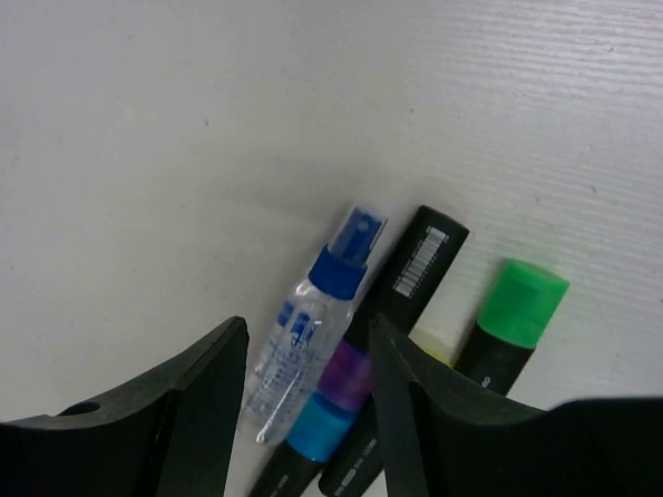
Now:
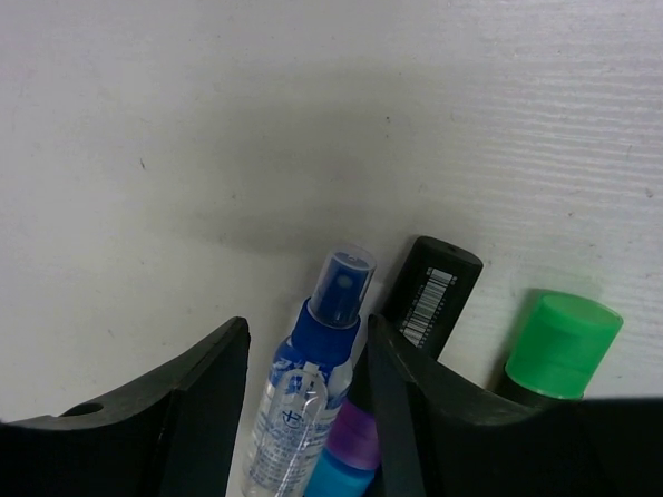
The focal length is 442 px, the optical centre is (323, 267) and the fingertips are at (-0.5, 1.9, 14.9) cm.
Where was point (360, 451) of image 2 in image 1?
[347, 390]
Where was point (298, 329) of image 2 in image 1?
[316, 266]
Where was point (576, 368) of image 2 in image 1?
[533, 322]
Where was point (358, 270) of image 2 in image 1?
[374, 219]
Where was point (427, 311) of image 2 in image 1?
[422, 263]
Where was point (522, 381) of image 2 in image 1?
[490, 331]
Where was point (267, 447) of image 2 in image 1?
[271, 372]
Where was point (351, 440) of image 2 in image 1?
[341, 379]
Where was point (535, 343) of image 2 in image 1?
[503, 298]
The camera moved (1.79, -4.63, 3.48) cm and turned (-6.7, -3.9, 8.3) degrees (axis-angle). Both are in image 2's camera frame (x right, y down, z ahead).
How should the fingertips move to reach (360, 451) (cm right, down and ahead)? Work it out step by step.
Match in image 1: (347, 390)
Lens distortion: small
Without the rotation = (347, 390) rotated by (6.7, 3.9, -8.3) degrees = (390, 330)
Disparity in y = 330 - 451 = -121 px
Pixels from centre = 330 - 267 = 63 px
Depth = (focal length · move down - pixels from centre · move ahead) / disparity = (442 · (-4.63) - 63 · 3.48) / (-121) = (-2046.46 - 219.24) / (-121) = -2265.7 / (-121) = 18.7 cm
Right of the camera = (x - centre x) · depth / focal length = (360 - 323) · 18.7 / 442 = 1.6 cm
Down from the camera = (y - centre y) · depth / focal length = (451 - 267) · 18.7 / 442 = 7.8 cm
From the fingertips = (right, down, depth) - fingertips = (1.6, 7.8, 18.7) - (-0.5, 1.9, 14.9) = (2.1, 5.9, 3.8) cm
Between the fingers? no
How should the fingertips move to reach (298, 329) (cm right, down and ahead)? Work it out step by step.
Match in image 1: (316, 266)
Lens distortion: small
Without the rotation = (316, 266) rotated by (6.7, 3.9, -8.3) degrees = (342, 213)
Disparity in y = 213 - 329 = -116 px
Pixels from centre = 213 - 267 = -54 px
Depth = (focal length · move down - pixels from centre · move ahead) / disparity = (442 · (-4.63) - (-54) · 3.48) / (-116) = (-2046.46 - (-187.92)) / (-116) = -1858.54 / (-116) = 16.0 cm
Right of the camera = (x - centre x) · depth / focal length = (298 - 323) · 16.0 / 442 = -0.9 cm
Down from the camera = (y - centre y) · depth / focal length = (329 - 267) · 16.0 / 442 = 2.2 cm
From the fingertips = (right, down, depth) - fingertips = (-0.9, 2.2, 16.0) - (-0.5, 1.9, 14.9) = (-0.4, 0.3, 1.1) cm
Between the fingers? maybe
